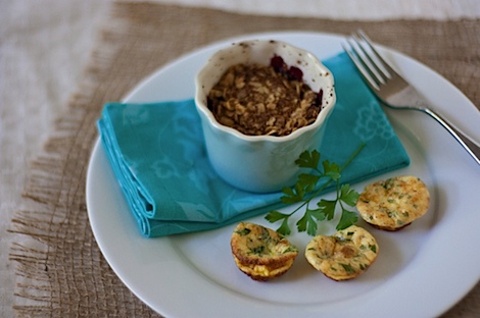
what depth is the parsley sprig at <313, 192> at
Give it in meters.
Around 0.576 meters.
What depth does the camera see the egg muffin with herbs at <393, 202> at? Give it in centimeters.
The depth is 55.3 centimeters.
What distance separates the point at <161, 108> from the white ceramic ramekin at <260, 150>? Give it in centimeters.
~9.8 centimeters
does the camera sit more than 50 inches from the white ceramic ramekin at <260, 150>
no
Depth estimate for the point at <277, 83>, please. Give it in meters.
0.588 meters or so.
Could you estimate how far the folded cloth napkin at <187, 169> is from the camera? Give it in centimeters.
Roughly 58.7 centimeters from the viewpoint.
